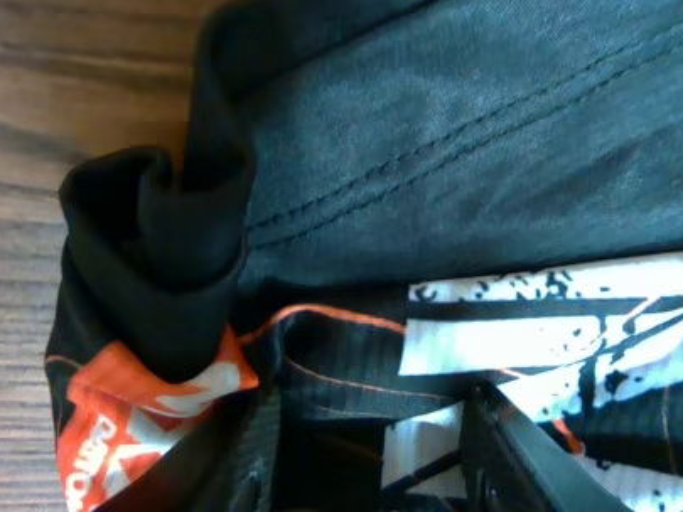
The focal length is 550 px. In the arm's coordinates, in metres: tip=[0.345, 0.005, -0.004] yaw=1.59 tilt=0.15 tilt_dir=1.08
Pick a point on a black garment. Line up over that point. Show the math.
Black garment: at (553, 88)
Spot straight below the gripper: (368, 403)
Error right in the image: about 0.028 m
Error up in the image: about 0.052 m
Image right, in the arm's axes = (cos(yaw), sin(yaw)) = (cos(1.59), sin(1.59)) = (-0.019, 1.000)
Image up, in the arm's axes = (-sin(yaw), cos(yaw)) = (-1.000, -0.019)
Move = error right * image right + error up * image up = 0.028 * (-0.019, 1.000) + 0.052 * (-1.000, -0.019) = (-0.053, 0.027) m
New position = tip + move = (0.345, 0.005) + (-0.053, 0.027) = (0.292, 0.032) m
Distance to move = sqrt((-0.053)^2 + 0.027^2) = 0.059 m
Lined up before moving (within 0.02 m)? 0.059 >= 0.02, so no
